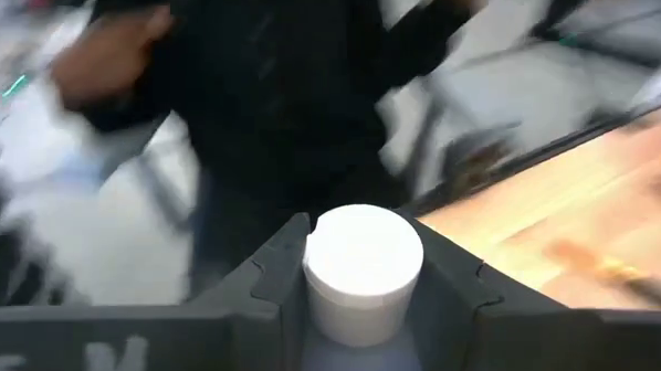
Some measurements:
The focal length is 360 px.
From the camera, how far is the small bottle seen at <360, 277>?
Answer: 0.072 m
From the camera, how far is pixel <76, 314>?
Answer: 0.034 m
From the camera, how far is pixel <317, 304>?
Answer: 0.077 m
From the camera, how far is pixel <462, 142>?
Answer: 0.326 m
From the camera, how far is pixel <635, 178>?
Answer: 0.358 m
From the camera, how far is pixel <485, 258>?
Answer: 0.291 m
